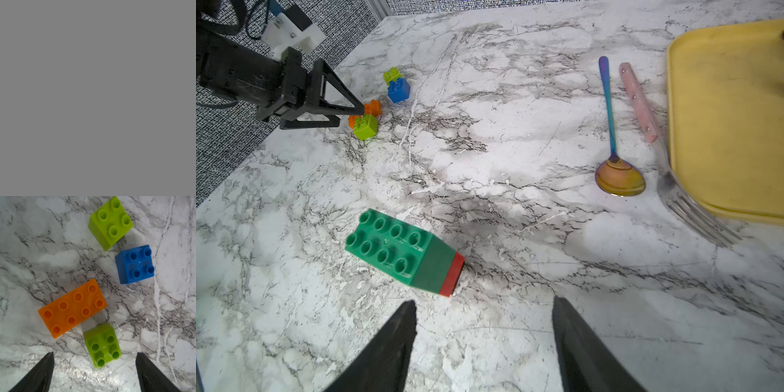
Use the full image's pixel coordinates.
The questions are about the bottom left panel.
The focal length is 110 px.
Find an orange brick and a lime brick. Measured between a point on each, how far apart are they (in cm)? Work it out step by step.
Orange brick: at (72, 308), depth ~ 10.6 cm
Lime brick: at (102, 345), depth ~ 10.8 cm
Gap in the image plane ~ 4.5 cm
Depth gap = 10.8 - 10.6 = 0.2 cm
Total distance = sqrt(gap in the image plane**2 + depth gap**2) = sqrt(4.5**2 + 0.2**2) = 4.5 cm
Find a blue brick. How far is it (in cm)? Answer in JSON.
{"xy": [135, 264], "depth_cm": 11.0}
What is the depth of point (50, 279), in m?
0.11
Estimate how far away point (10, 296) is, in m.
0.10
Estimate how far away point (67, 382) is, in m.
0.12
